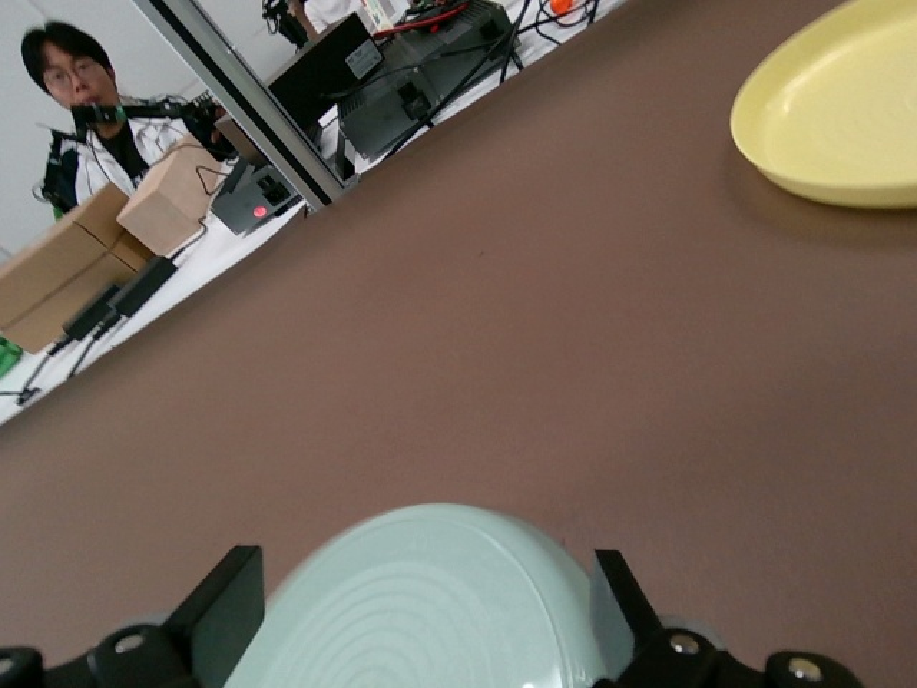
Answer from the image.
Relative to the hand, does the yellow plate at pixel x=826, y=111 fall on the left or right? Hmm, right.
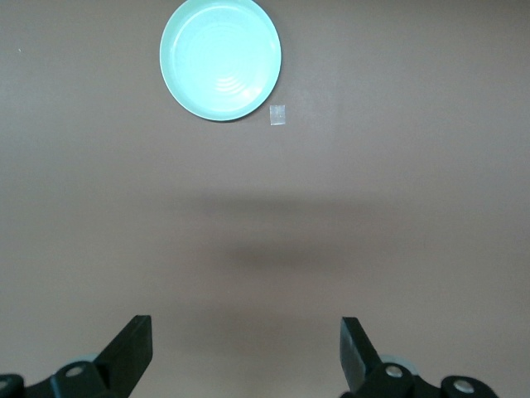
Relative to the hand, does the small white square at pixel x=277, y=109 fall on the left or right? Hmm, right.
